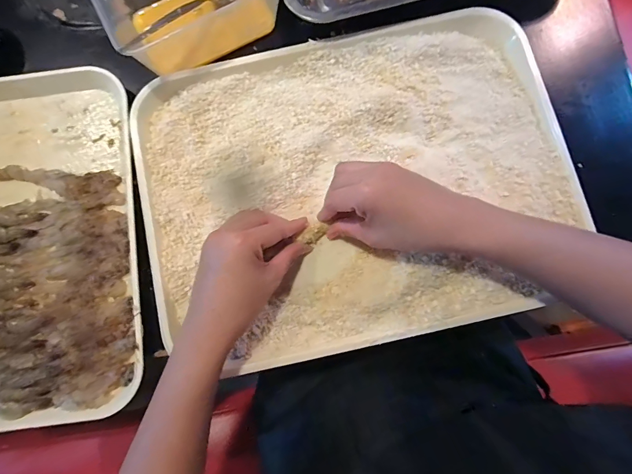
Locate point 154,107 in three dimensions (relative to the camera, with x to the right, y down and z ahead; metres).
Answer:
(-0.170, -0.136, 0.350)

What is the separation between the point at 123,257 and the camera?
0.326 meters

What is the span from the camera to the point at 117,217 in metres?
0.334

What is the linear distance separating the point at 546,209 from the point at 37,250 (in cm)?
49.9

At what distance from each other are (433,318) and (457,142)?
0.178 meters

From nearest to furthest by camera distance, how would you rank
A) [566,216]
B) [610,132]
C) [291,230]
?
[291,230], [566,216], [610,132]

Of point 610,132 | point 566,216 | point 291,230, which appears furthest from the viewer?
point 610,132

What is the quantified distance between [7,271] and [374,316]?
14.16 inches

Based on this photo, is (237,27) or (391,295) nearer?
(391,295)

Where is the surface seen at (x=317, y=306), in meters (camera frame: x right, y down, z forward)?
(0.001, 0.066, 0.322)

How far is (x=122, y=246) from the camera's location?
0.325m

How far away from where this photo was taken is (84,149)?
1.145ft

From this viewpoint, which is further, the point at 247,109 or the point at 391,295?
the point at 247,109

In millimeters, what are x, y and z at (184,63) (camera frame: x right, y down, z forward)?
(-142, -188, 361)

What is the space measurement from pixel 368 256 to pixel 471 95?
20.3 centimetres

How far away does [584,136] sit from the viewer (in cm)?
39.3

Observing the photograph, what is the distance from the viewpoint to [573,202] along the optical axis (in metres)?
0.336

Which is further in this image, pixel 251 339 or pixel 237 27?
pixel 237 27

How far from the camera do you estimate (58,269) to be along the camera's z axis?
1.065ft

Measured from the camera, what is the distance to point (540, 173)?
1.122 ft

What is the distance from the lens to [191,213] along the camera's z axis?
0.332 m

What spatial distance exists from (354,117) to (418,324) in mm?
210

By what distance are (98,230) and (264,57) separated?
244 millimetres
